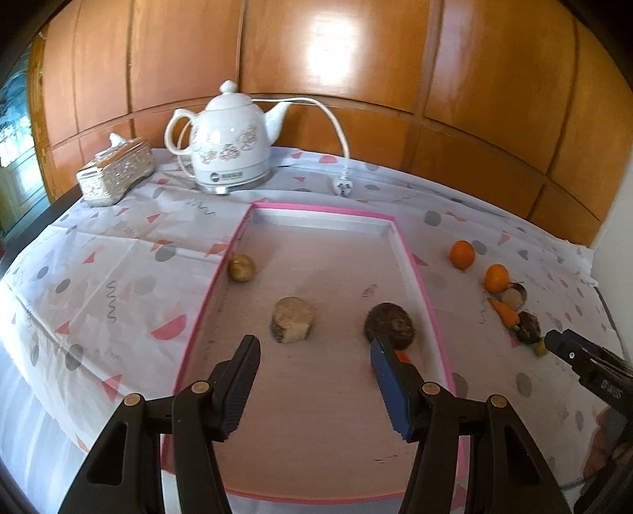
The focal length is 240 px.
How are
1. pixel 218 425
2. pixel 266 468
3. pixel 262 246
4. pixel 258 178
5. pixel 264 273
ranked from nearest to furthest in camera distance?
1. pixel 218 425
2. pixel 266 468
3. pixel 264 273
4. pixel 262 246
5. pixel 258 178

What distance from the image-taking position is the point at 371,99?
1.235ft

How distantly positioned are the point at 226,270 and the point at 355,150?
0.392m

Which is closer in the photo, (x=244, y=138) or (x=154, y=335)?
(x=154, y=335)

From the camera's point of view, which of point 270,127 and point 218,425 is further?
point 270,127

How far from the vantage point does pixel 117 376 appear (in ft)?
0.461

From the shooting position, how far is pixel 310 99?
1.182 feet

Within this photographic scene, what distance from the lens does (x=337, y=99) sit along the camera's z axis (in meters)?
0.393

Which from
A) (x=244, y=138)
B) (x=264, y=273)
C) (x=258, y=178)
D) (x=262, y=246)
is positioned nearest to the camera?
(x=264, y=273)

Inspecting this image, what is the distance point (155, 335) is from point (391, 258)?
0.262 m

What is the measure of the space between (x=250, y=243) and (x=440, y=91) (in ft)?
1.513

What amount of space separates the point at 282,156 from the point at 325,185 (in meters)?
0.127

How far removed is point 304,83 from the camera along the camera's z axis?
374mm

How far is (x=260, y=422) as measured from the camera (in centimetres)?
14.0

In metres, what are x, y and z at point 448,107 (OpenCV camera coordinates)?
(0.269, -0.337, 0.345)

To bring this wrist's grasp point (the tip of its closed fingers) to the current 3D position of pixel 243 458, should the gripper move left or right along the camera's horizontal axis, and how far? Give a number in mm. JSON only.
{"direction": "left", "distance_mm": 46}

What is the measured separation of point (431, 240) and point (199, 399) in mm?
350

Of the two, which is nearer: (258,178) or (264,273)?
(264,273)

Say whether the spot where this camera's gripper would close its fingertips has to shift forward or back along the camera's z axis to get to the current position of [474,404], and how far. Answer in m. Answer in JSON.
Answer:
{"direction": "back", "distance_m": 0.065}

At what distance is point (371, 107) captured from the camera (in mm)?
393

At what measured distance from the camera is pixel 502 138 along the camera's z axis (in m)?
0.346

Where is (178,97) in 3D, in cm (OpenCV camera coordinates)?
(-33.4, -43.7, 40.7)

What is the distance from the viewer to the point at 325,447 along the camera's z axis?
5.19 inches

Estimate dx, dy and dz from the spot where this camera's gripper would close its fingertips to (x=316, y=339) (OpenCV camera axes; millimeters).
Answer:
(2, 18, 63)

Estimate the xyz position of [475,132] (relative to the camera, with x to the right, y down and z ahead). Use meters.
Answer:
(0.339, -0.302, 0.361)

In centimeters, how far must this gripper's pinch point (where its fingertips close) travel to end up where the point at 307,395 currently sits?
5.8

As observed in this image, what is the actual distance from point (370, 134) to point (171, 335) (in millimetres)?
486
